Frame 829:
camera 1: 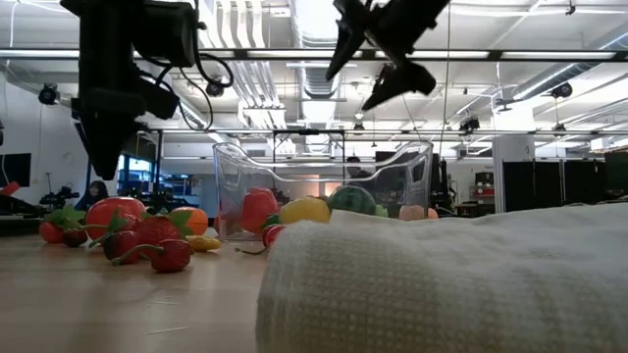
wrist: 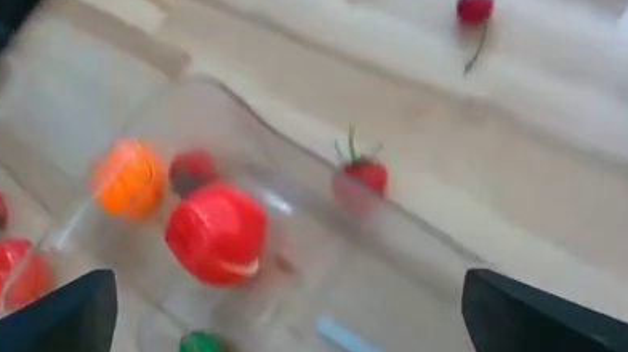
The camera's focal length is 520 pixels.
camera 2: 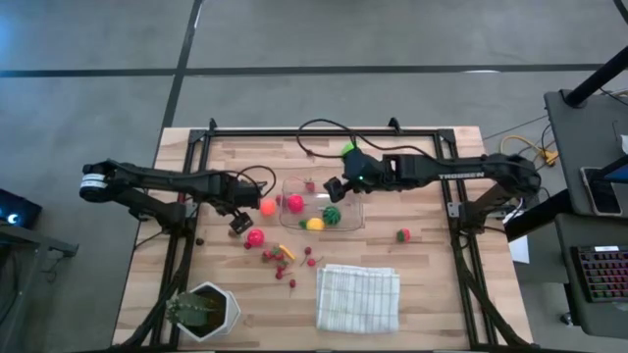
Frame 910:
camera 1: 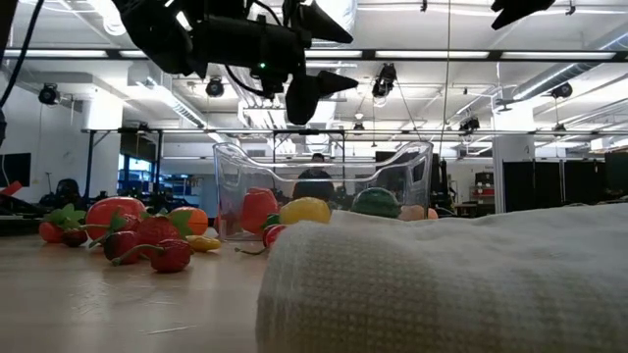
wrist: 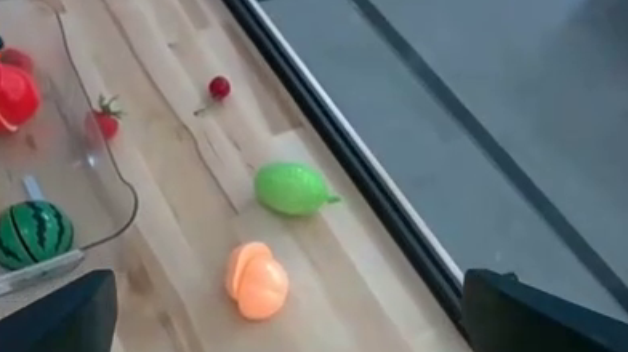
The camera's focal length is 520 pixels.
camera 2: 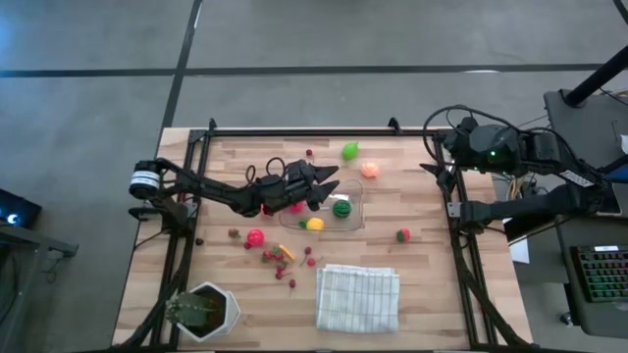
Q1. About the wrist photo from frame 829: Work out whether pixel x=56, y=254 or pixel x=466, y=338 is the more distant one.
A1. pixel x=56, y=254

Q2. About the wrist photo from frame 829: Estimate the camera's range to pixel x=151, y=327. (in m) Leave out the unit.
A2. 0.332

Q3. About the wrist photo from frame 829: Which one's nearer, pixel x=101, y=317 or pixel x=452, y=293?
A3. pixel x=101, y=317

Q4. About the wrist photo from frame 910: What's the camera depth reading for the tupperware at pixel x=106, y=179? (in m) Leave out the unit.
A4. 0.475

